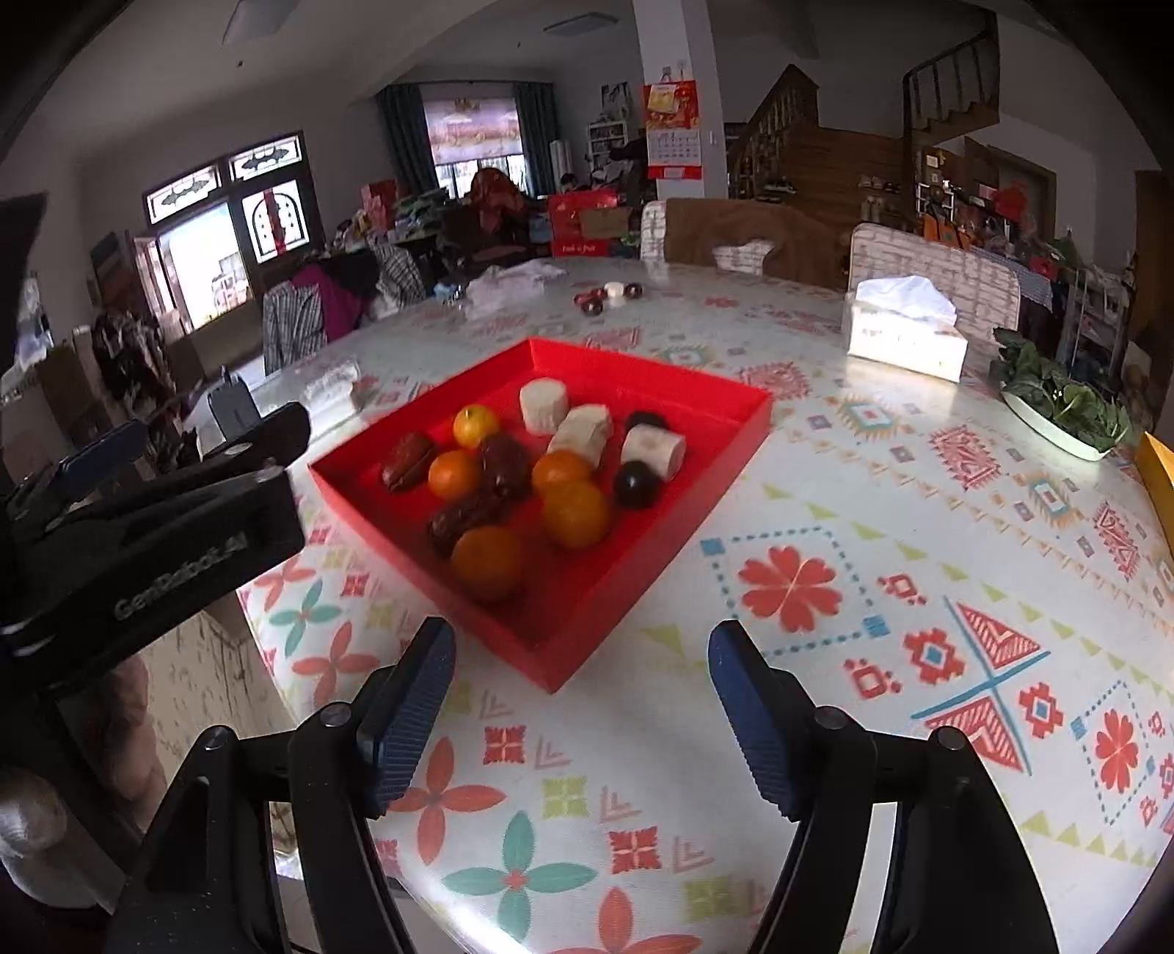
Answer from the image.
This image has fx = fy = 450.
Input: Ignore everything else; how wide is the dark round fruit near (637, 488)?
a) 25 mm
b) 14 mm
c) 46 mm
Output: a
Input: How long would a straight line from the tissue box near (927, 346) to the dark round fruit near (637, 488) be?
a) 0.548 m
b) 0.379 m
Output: b
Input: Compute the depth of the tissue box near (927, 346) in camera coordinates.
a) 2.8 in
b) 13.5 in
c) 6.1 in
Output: b
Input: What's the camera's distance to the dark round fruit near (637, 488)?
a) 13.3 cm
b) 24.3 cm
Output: b
